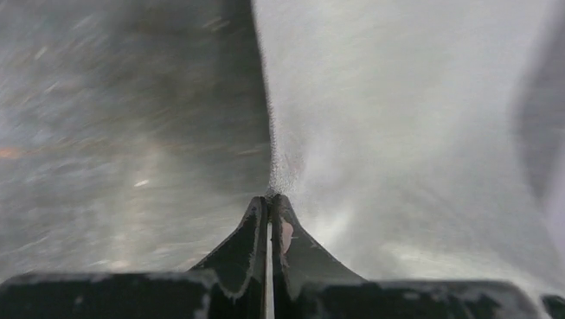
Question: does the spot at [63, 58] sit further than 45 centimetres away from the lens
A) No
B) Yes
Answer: A

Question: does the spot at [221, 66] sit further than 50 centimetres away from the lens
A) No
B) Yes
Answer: A

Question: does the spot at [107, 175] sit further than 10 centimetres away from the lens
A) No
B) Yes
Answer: B

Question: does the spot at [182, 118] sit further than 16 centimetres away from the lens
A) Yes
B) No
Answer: A

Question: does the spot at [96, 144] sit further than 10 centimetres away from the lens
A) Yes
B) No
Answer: A

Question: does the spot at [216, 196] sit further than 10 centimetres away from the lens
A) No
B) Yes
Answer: B

